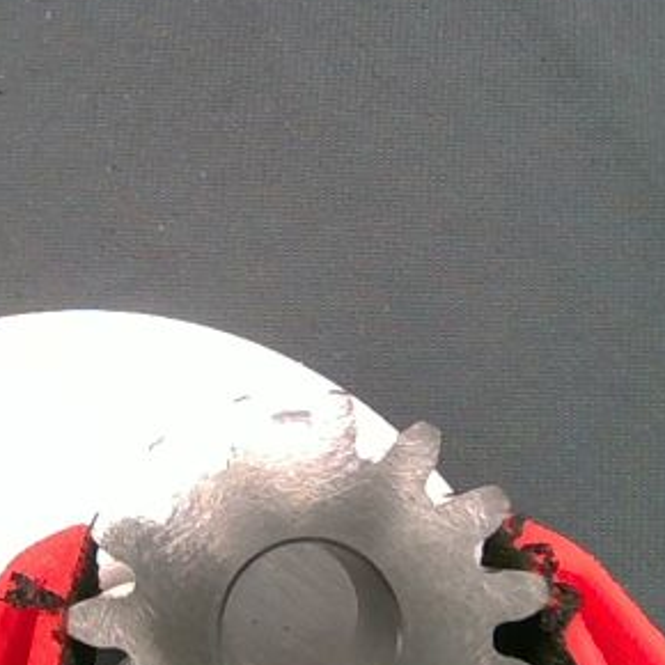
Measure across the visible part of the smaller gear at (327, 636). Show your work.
Actual size ≈ 3.5 cm
Endpoints: (71, 625), (490, 644)
Apparent size = √((490 - 71)² + (644 - 625)²) = 419 px
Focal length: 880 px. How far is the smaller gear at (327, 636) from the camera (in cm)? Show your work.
Distance from the camera = focal length × actual size / apparent size = 880 × 3.5 / 419 = 7.4 cm
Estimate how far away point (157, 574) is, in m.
0.074
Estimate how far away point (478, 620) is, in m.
0.074
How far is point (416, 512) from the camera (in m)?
0.075
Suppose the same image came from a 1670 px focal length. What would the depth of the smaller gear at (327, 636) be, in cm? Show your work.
Distance from the camera = focal length × actual size / apparent size = 1670 × 3.5 / 419 = 13.9 cm
